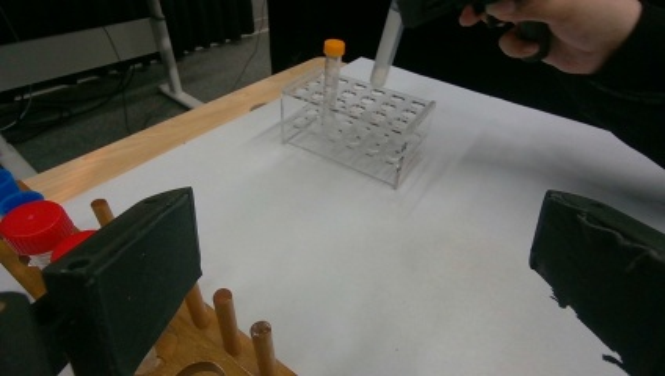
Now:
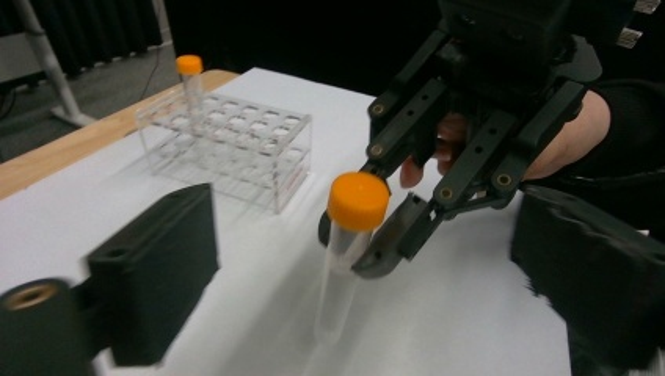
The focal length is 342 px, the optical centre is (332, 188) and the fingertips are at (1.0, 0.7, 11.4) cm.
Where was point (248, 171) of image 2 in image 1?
[373, 147]
